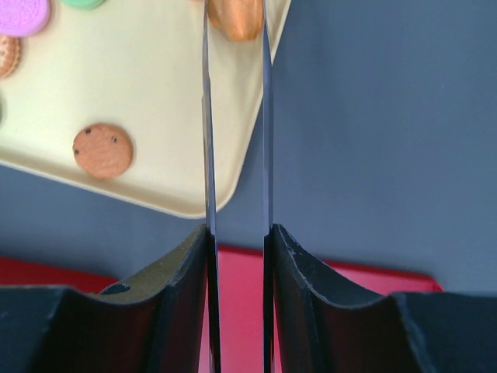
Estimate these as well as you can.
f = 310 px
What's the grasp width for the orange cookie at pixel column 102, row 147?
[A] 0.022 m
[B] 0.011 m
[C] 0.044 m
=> C
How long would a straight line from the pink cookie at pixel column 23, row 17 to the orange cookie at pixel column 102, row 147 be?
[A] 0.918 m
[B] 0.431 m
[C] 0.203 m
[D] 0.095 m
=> D
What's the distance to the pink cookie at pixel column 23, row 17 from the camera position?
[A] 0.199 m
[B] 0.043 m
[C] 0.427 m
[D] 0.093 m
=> A
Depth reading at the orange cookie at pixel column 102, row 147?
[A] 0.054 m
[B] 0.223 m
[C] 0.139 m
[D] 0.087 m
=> B
